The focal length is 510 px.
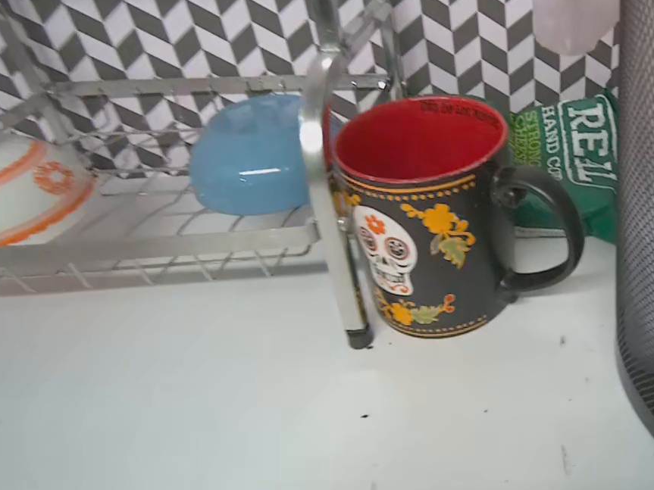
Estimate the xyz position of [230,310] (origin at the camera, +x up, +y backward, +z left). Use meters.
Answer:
(-0.040, -0.382, 0.058)

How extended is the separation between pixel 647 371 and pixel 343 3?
0.355 metres

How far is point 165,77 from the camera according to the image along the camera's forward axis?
504mm

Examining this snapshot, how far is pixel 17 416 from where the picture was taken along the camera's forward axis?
358mm

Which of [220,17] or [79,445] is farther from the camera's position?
[220,17]

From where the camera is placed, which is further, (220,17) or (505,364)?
(220,17)

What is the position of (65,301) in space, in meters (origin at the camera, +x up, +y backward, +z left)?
(-0.035, -0.431, 0.169)

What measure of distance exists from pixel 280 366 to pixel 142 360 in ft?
0.293

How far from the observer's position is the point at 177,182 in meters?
0.530

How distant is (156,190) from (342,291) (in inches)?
11.09

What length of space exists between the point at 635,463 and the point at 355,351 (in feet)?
0.558

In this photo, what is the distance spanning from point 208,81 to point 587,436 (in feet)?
1.339

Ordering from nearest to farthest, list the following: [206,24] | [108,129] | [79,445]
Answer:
[79,445]
[206,24]
[108,129]

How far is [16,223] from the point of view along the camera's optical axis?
358mm

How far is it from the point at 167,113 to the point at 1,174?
18.0 centimetres

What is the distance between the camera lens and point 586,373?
26.7 centimetres

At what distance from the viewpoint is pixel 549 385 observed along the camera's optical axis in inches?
10.62

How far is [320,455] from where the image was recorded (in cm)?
28.2

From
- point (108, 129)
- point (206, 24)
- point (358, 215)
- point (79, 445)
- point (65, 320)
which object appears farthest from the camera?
point (108, 129)

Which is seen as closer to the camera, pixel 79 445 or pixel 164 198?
pixel 79 445

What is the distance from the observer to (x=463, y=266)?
0.277 metres

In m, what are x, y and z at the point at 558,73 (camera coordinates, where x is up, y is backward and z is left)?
(0.145, -0.419, -0.206)

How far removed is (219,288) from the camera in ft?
1.325
